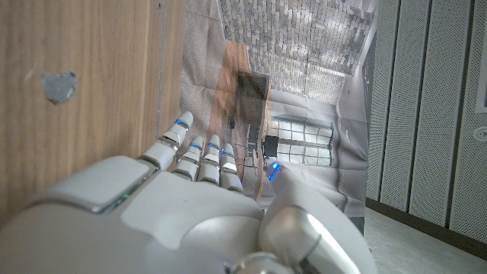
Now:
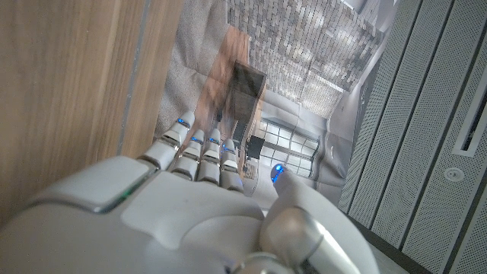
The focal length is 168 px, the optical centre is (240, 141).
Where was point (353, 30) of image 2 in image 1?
[342, 18]
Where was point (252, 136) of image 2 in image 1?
[266, 136]
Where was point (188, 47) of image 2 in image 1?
[194, 68]
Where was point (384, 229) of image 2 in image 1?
[423, 207]
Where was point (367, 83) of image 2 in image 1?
[367, 63]
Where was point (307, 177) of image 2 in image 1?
[329, 166]
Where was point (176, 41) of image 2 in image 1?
[183, 65]
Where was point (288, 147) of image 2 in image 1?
[303, 139]
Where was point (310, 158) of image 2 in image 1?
[327, 146]
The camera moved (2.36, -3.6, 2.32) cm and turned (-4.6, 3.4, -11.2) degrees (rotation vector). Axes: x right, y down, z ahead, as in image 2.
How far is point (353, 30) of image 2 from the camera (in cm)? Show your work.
Same point in image 1: (342, 18)
Lens distortion: small, but non-square pixels can throw off triangulation
Estimated depth: about 68.2 cm
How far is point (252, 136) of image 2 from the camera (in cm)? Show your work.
Same point in image 1: (266, 136)
Lens distortion: small
Without the rotation = (266, 136) rotated by (4.6, -3.4, 11.2) degrees = (258, 127)
Shift in y = 127 - 136 = -9 px, too small to triangulate
Estimated depth: about 62.0 cm
